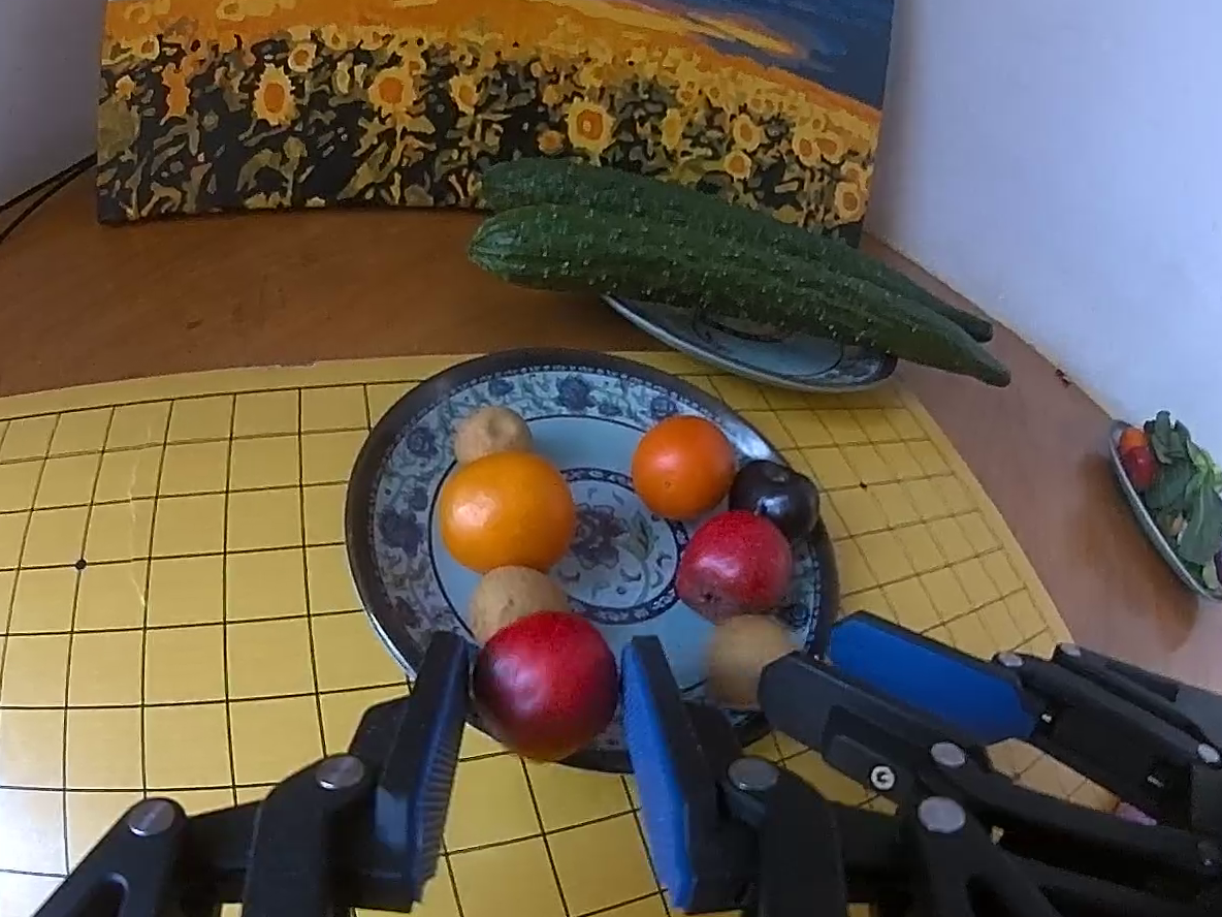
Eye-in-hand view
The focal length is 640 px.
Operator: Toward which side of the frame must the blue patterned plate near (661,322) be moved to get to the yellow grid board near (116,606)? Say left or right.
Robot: left
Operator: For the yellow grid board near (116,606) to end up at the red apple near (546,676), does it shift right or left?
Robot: right
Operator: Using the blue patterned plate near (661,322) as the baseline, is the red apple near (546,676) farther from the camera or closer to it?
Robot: closer
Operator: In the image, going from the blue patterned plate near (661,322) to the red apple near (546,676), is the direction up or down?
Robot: down
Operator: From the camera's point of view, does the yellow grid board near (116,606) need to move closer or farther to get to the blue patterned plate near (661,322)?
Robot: farther
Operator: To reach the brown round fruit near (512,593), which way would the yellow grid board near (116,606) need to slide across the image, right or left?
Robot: right
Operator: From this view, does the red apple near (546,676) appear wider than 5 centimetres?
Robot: no
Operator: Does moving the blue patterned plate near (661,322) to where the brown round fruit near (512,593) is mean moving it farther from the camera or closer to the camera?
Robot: closer
